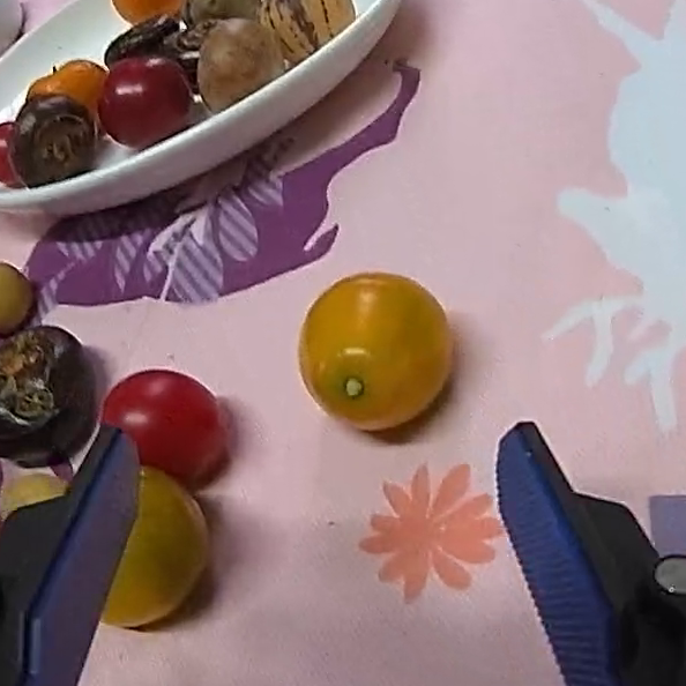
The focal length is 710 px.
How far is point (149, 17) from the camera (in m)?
0.39
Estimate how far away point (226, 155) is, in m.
0.26
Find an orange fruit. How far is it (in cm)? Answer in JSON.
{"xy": [374, 349], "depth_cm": 15.7}
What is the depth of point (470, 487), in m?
0.16
